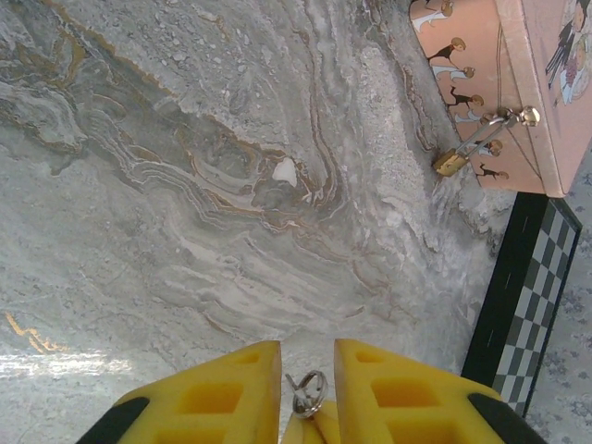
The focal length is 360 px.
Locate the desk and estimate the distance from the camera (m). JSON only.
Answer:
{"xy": [186, 230], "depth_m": 0.213}

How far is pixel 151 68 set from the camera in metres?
0.19

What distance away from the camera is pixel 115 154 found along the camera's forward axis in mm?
183

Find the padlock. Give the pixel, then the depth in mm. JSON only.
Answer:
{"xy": [450, 164], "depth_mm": 351}

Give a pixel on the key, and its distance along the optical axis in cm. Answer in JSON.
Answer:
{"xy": [306, 394], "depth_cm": 11.4}

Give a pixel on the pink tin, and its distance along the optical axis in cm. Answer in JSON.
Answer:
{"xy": [482, 82], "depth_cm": 31.3}

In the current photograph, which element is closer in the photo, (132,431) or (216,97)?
(132,431)

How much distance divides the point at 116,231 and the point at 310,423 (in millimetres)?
140

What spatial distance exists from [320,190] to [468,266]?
0.27 m

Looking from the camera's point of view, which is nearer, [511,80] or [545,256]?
[511,80]

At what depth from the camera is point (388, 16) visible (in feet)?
0.95

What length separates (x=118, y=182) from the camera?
186 mm

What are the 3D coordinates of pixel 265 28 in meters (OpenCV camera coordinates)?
(-0.021, -0.121, 0.223)

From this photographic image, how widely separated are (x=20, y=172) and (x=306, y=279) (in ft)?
0.62

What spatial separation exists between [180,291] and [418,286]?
0.849ft

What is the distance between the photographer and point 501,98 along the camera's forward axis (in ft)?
1.03

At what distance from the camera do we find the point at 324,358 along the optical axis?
30.8cm

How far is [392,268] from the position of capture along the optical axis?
0.35m

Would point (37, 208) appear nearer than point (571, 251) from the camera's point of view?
Yes

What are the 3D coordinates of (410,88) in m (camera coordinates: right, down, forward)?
(0.097, -0.119, 0.321)

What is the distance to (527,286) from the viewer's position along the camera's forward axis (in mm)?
476
